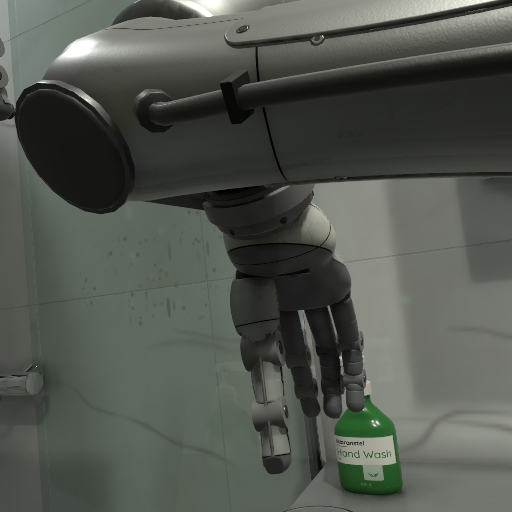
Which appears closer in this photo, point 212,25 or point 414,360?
point 212,25

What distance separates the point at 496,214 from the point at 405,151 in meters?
0.593

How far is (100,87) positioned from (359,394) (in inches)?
11.68

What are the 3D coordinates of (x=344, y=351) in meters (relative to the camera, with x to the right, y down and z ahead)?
(0.069, 0.074, 0.371)

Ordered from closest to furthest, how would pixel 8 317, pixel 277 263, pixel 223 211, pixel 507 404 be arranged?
pixel 223 211, pixel 277 263, pixel 507 404, pixel 8 317

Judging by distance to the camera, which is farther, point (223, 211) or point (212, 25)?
point (223, 211)

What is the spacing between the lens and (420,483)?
604mm

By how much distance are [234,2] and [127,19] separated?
46mm

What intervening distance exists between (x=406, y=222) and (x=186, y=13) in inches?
22.17

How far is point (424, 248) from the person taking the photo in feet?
2.242

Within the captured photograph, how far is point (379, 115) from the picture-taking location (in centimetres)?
12.3

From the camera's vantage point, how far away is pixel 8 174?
1.065 meters

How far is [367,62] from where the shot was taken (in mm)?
119

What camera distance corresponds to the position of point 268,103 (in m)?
0.127

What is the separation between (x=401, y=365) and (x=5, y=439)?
86.6cm

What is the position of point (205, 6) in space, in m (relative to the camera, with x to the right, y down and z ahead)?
(-0.020, -0.101, 0.194)

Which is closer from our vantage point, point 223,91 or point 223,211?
point 223,91

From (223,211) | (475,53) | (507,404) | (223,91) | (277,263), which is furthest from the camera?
(507,404)

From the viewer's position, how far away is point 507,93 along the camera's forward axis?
107 millimetres

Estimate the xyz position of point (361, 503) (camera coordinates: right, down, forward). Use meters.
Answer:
(0.125, 0.293, 0.566)

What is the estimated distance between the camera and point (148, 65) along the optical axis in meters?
0.149

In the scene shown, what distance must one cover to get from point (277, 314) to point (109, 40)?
0.184 metres

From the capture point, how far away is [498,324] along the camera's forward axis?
25.19 inches
